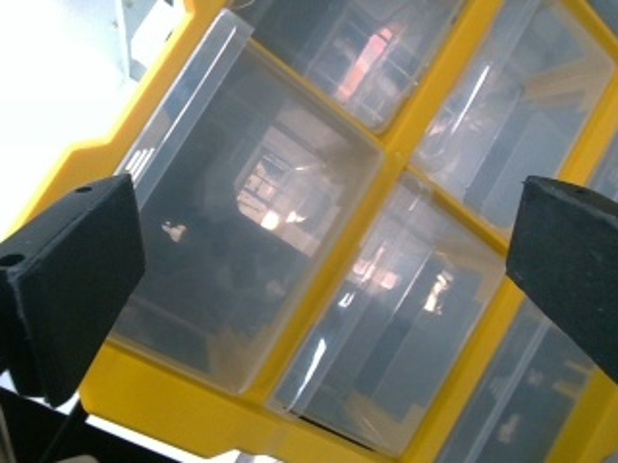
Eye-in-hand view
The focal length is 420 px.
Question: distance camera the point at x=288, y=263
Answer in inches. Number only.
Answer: 6.6

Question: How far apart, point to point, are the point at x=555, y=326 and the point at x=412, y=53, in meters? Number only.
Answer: 0.162

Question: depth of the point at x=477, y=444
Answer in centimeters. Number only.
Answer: 20.6

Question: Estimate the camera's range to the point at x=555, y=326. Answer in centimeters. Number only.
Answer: 22.8

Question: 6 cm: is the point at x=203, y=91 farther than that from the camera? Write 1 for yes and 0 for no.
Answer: 1

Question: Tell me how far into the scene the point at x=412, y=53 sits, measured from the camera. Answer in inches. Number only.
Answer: 7.2

